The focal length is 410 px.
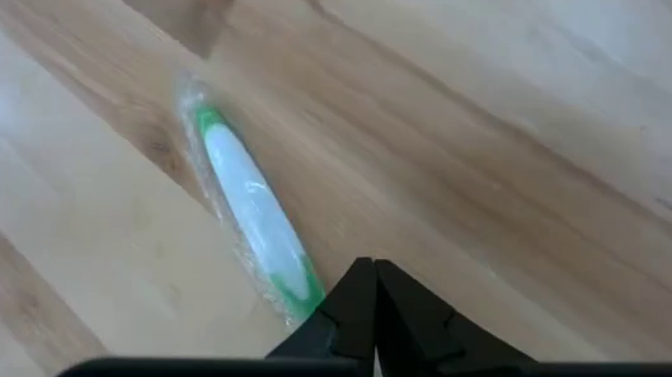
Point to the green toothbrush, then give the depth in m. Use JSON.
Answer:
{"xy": [253, 222], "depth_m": 0.136}

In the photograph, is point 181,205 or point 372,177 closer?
point 372,177

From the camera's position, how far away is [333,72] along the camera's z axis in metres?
0.123

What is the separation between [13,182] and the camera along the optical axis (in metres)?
0.195

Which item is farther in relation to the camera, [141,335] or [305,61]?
[141,335]

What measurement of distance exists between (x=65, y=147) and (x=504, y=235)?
6.99 inches

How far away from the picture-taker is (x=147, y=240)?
161mm

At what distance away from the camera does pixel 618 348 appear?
9.9 centimetres

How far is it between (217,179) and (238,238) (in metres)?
0.021

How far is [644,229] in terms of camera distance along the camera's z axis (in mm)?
95

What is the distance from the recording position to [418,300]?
0.259 ft

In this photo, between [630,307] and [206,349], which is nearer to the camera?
[630,307]

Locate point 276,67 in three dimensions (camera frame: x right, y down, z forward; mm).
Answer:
(-19, -38, 131)

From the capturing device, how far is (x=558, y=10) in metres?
0.098

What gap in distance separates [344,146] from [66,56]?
0.427ft

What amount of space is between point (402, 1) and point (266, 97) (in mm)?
50

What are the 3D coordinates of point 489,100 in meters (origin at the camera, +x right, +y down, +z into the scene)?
(0.039, -0.022, 0.106)

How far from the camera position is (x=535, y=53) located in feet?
0.331
